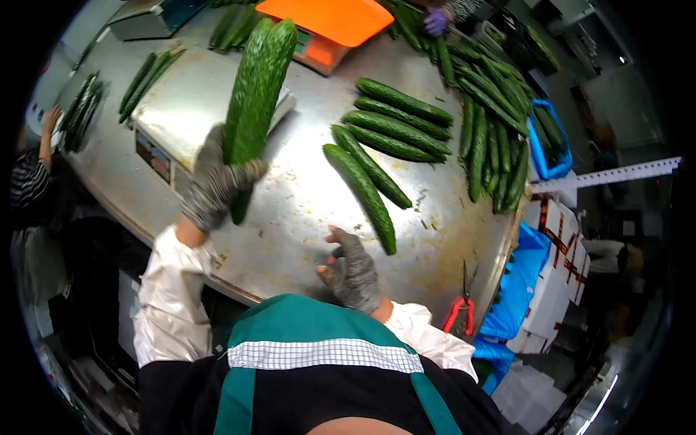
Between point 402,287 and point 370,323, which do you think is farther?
point 402,287

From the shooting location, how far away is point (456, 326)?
50.8 cm

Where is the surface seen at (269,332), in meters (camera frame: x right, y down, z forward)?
(-0.086, 0.123, 0.210)

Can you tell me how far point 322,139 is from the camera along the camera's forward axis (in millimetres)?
469

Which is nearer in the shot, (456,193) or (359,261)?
(359,261)

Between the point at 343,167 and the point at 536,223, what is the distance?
117.6 cm

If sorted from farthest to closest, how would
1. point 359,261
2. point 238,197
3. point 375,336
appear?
1. point 359,261
2. point 375,336
3. point 238,197

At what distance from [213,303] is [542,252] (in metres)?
1.668

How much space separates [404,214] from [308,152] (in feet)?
0.837

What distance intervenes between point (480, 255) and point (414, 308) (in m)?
0.314

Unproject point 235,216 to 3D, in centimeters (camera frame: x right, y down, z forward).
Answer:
(-13.4, -0.3, 24.3)

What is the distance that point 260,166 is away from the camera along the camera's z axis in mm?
210

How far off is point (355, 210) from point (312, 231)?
103 millimetres

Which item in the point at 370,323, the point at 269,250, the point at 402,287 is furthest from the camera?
the point at 402,287

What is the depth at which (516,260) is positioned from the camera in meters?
0.821

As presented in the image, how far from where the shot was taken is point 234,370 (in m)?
0.153

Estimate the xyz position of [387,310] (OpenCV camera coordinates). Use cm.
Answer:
(6.4, 14.9, 33.9)

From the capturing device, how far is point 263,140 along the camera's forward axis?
0.208 m

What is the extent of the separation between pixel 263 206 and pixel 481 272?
59.4 centimetres

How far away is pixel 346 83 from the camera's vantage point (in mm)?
474

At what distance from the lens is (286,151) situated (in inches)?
18.00

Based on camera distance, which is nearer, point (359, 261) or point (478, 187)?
point (359, 261)

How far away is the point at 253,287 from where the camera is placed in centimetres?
42.9
